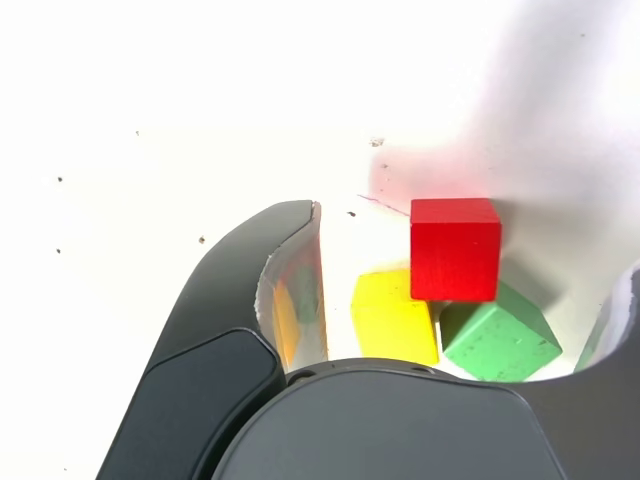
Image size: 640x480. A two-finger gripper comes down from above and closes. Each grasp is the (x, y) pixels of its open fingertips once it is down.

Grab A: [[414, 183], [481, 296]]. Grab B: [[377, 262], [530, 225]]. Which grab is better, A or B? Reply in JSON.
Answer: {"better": "B", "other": "blocked"}

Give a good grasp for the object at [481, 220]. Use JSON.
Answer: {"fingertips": [[390, 239], [513, 239]]}

